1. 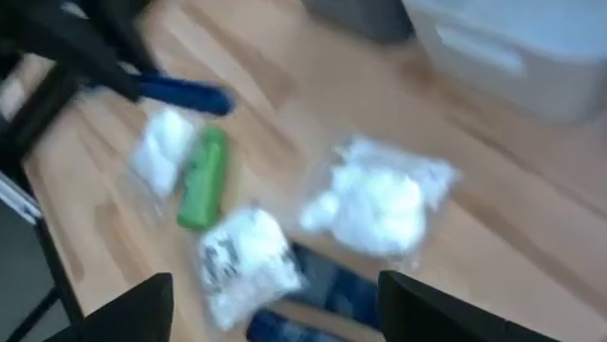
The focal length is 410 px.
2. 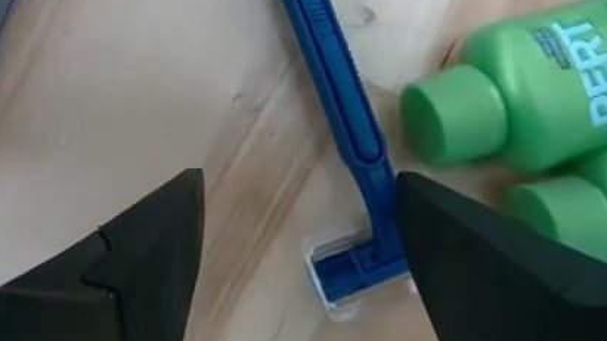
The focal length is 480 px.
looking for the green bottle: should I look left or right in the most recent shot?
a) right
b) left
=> a
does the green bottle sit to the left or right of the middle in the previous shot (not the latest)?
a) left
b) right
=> a
